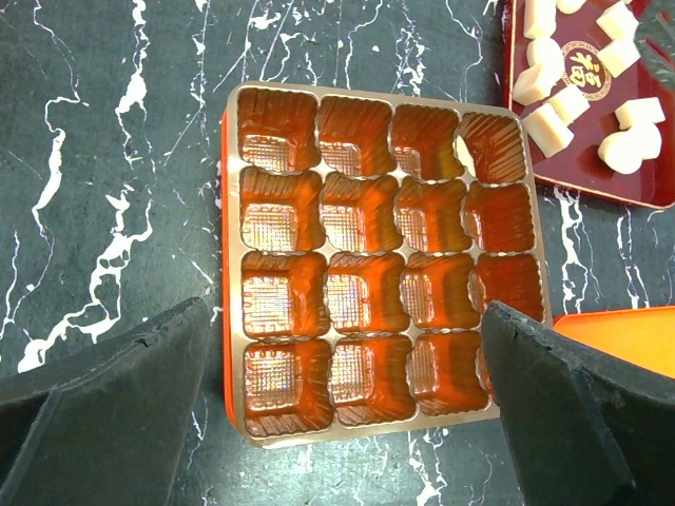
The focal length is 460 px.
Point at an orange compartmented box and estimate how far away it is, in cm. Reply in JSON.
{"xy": [380, 241], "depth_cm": 28.0}
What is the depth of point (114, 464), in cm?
9.0
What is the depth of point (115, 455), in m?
0.090
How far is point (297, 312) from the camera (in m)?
0.265
